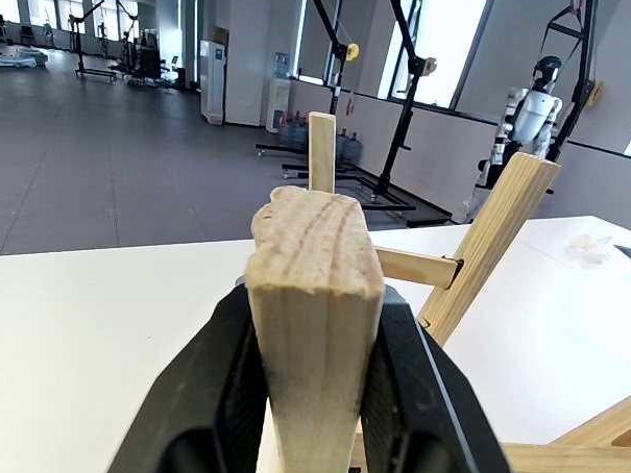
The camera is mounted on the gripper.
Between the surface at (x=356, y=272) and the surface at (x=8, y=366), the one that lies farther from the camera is the surface at (x=8, y=366).
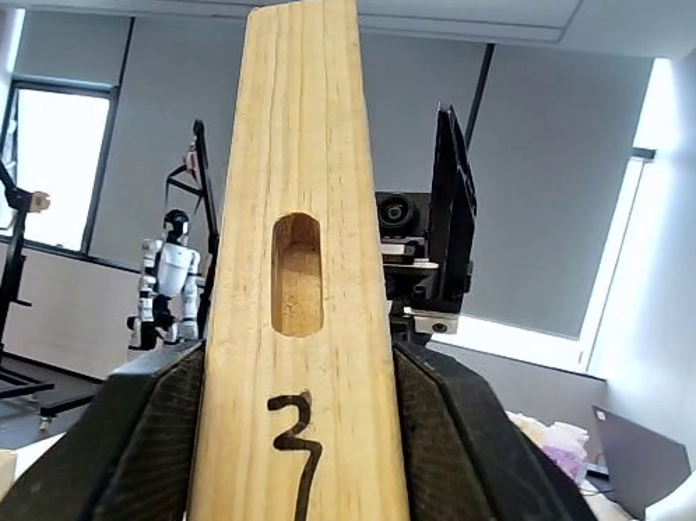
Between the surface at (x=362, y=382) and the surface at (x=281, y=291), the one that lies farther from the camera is the surface at (x=281, y=291).
